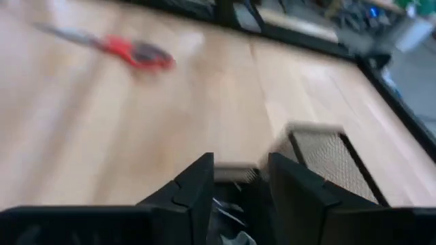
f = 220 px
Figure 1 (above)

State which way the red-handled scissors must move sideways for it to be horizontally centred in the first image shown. right
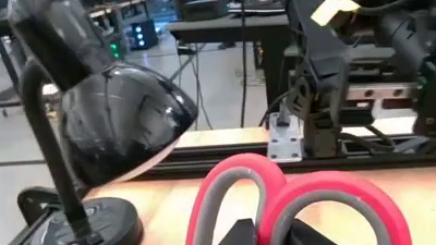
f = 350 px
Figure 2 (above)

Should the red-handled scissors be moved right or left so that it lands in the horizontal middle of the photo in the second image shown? left
